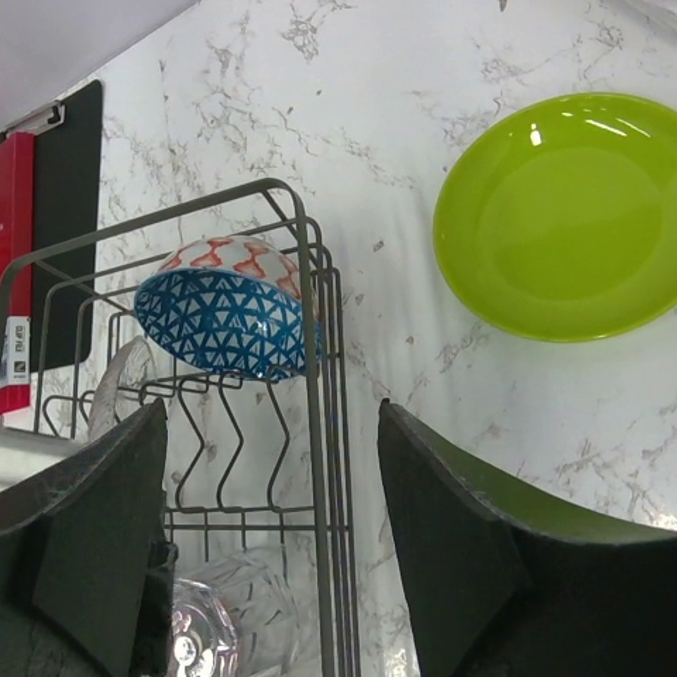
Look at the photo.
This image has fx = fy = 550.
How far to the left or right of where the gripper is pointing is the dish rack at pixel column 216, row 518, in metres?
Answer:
0.043 m to the left
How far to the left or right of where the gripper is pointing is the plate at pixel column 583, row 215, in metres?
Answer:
0.182 m to the right
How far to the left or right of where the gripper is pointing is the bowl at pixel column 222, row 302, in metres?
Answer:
0.035 m to the left
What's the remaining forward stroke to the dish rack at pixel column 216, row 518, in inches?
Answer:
about 3.3 in
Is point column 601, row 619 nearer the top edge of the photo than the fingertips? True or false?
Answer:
false
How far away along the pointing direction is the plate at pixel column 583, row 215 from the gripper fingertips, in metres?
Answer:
about 0.181 m
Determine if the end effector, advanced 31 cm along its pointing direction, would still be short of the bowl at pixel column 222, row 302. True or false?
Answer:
false
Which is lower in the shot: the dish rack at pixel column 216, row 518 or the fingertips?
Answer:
the dish rack at pixel column 216, row 518
